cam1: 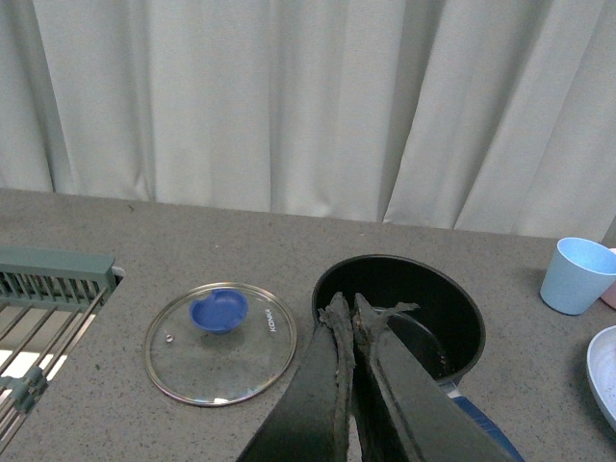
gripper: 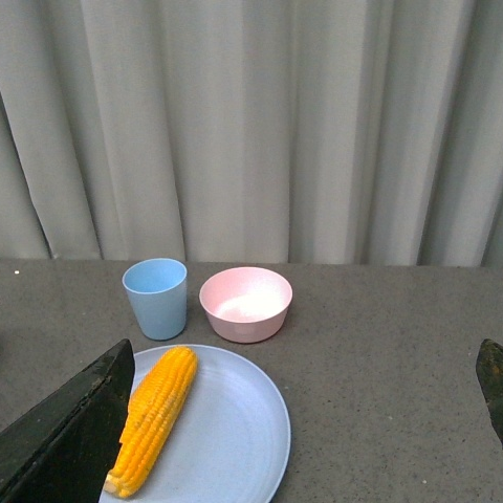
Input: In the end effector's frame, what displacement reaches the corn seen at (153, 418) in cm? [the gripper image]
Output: Left by 10.7 centimetres, then down by 24.3 centimetres, then forward by 17.4 centimetres.
